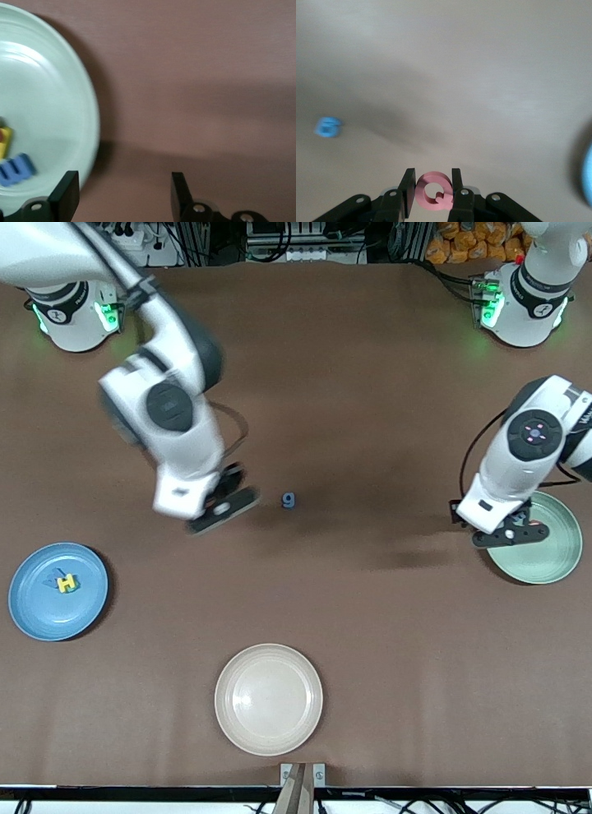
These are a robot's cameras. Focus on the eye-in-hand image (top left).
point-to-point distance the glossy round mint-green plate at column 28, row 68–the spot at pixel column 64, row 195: 14.4 cm
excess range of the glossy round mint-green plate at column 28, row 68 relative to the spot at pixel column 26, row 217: 12.0 cm
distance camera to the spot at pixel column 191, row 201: 12.5 cm
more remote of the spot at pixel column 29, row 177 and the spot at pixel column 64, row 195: The spot at pixel column 29, row 177
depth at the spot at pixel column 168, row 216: 24.8 cm
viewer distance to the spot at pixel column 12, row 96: 23.4 cm
